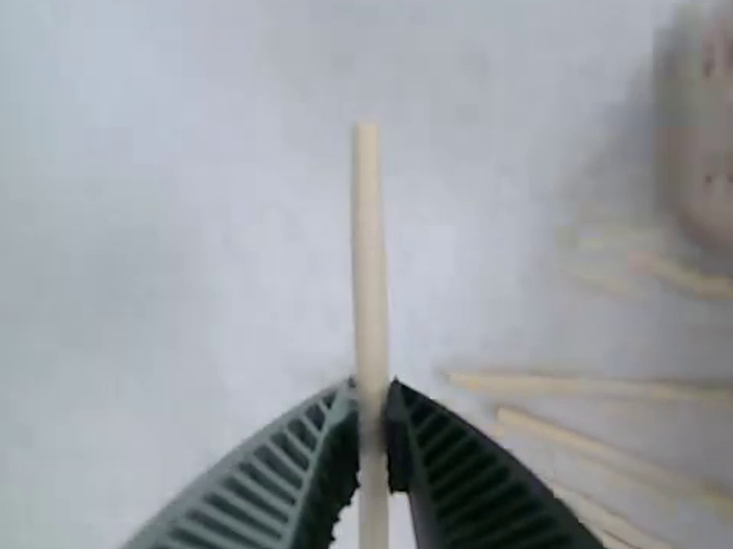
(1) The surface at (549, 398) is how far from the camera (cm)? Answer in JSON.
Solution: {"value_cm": 21.4}
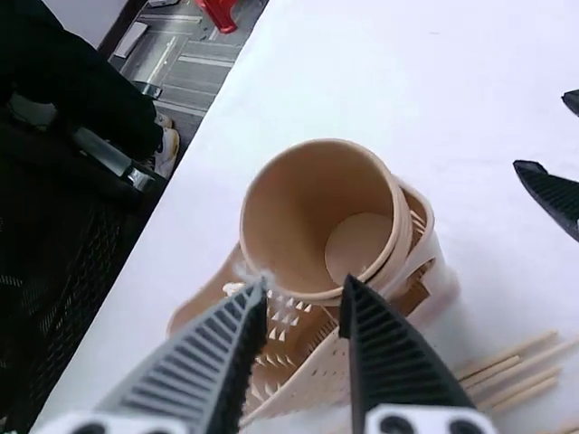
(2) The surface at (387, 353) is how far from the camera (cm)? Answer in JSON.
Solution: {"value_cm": 10.1}
